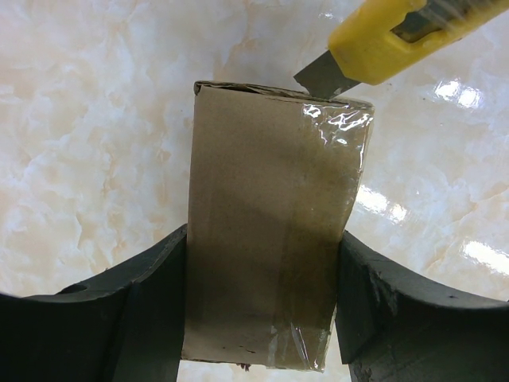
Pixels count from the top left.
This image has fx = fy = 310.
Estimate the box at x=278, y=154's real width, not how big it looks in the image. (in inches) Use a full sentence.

To fit around the box at x=278, y=154, the fingers should spread 2.2 inches.

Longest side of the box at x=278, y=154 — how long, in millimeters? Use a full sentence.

The actual length of the box at x=278, y=154 is close to 108 millimeters.

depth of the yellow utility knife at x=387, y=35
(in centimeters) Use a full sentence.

The yellow utility knife at x=387, y=35 is at a depth of 7.2 centimeters.

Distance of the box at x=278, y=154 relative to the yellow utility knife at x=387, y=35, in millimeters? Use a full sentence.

distance from the yellow utility knife at x=387, y=35 to the box at x=278, y=154 is roughly 49 millimeters

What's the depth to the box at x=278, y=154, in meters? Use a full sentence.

Relative to the camera, the box at x=278, y=154 sits at a depth of 0.108 meters.

